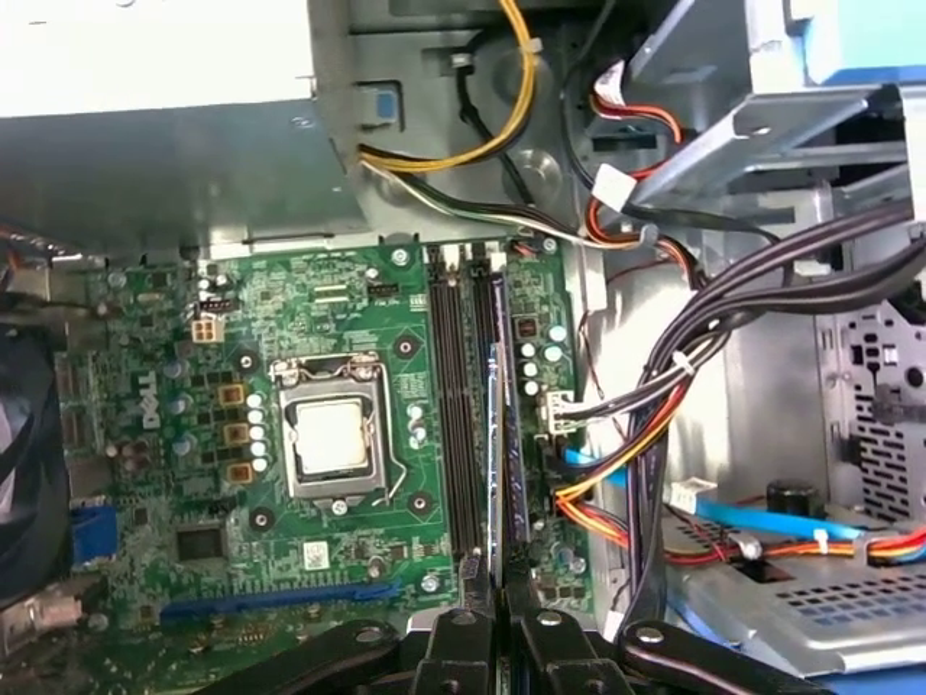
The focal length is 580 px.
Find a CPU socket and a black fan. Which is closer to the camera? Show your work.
CPU socket: at (333, 394), depth ≈ 26.8 cm
Black fan: at (36, 550), depth ≈ 20.1 cm
Depths: 20.1 < 26.8
Answer: black fan
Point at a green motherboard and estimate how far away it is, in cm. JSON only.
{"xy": [242, 375], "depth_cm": 26.9}
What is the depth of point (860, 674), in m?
0.155
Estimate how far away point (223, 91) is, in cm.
13.1
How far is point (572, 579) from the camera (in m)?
0.280
